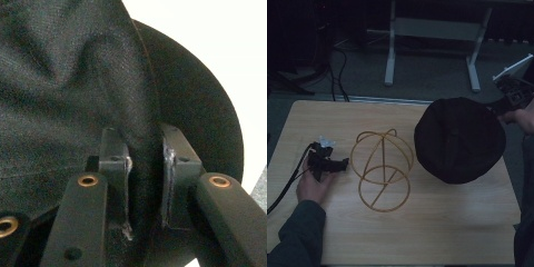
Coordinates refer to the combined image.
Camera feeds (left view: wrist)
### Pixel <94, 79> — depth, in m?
~0.121 metres

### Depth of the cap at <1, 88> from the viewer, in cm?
~13.2 centimetres

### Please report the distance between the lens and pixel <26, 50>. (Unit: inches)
~5.1 inches

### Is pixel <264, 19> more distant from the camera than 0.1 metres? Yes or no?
yes

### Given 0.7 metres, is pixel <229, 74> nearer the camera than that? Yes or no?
yes

